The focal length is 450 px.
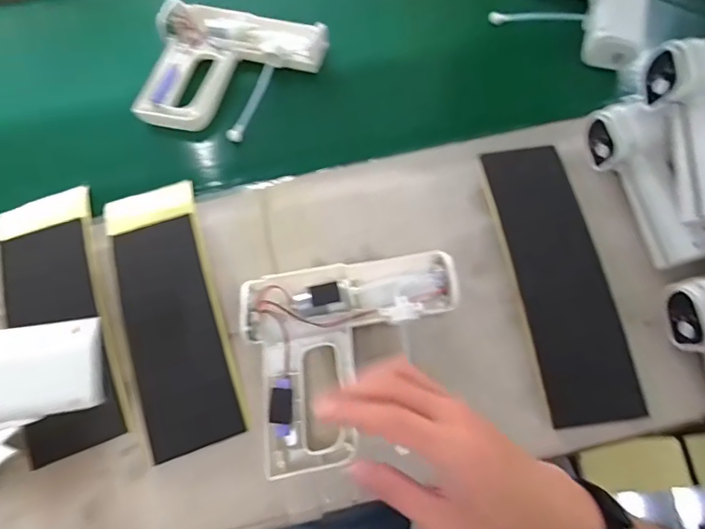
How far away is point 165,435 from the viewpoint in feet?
1.411

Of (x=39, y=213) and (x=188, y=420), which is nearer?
(x=188, y=420)

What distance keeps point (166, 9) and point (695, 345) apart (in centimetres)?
71.2

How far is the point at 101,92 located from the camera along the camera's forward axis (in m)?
0.643

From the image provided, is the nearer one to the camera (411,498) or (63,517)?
(411,498)

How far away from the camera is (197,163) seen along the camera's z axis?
24.73 inches

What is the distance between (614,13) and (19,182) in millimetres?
843

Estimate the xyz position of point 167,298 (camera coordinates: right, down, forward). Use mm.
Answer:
(-193, 33, 469)

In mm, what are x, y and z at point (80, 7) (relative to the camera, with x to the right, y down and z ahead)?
(-410, -388, 635)

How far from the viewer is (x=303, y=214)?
0.519 meters

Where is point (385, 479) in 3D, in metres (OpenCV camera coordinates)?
(0.019, 0.131, 0.293)

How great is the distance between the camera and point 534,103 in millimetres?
702

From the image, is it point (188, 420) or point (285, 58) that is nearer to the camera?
point (188, 420)

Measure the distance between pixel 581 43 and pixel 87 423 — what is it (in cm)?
73.7

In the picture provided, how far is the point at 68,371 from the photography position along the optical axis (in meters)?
0.320

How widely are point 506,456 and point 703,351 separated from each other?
0.282 metres

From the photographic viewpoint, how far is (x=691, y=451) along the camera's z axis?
1015 millimetres

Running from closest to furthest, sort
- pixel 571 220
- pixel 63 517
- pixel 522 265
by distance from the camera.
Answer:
pixel 63 517 < pixel 571 220 < pixel 522 265

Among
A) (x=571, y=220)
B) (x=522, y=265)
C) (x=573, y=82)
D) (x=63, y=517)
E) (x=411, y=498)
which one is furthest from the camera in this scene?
(x=573, y=82)

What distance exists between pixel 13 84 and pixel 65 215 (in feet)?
0.890

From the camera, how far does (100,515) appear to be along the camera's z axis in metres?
0.426

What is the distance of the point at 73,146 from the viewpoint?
24.17 inches

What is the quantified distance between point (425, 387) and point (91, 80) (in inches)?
25.83
